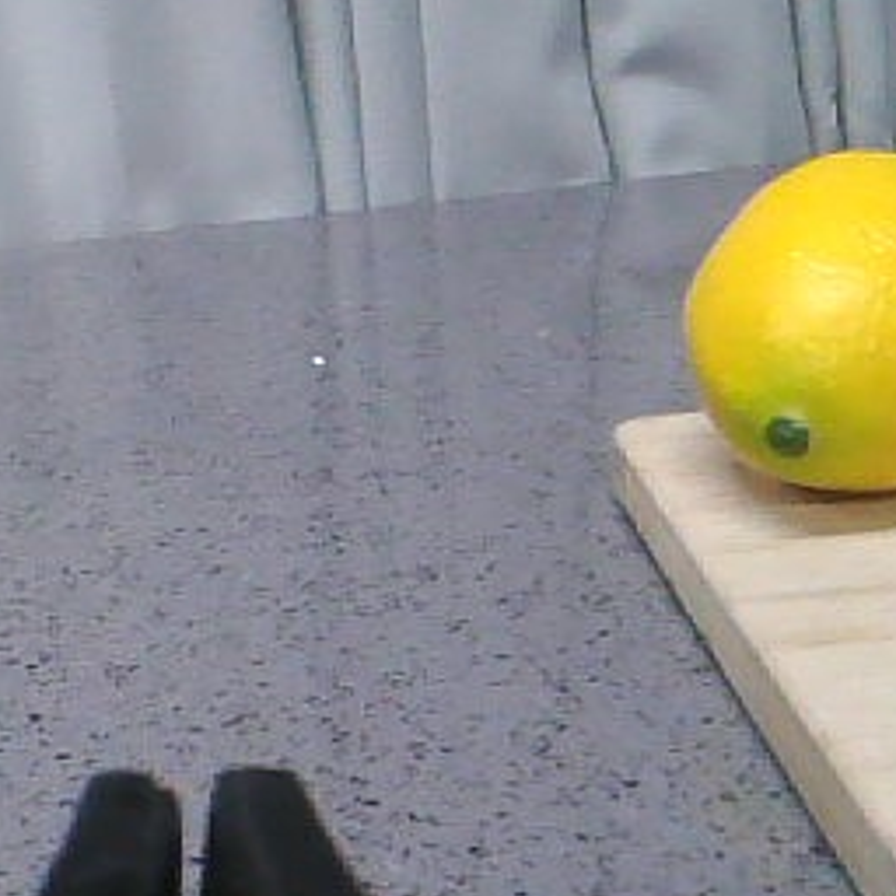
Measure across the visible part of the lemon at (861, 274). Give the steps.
Actual size ≈ 7.3 cm
Endpoints: (861, 152), (861, 488)
Size in the image = 488 − 152 = 336 px
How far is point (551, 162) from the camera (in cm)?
73.4
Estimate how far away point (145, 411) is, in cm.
52.6
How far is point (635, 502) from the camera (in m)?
0.396
